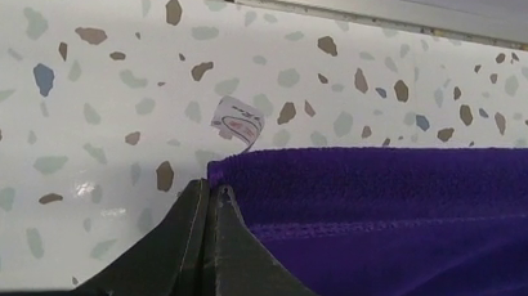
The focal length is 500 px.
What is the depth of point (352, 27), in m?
0.421
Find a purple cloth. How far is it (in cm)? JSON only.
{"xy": [482, 225], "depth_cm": 18.4}
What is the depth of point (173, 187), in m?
0.347
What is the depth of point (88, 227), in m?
0.324
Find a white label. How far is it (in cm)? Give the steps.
Pixel: (238, 120)
Edge pixels: (218, 108), (259, 135)
Size in pixels = √((259 − 218)² + (135 − 108)²) = 49 px
Physical size ≈ 3.7 cm
Depth = focal length × physical size / size in pixels = 500 × 3.7 / 49 = 37.8 cm
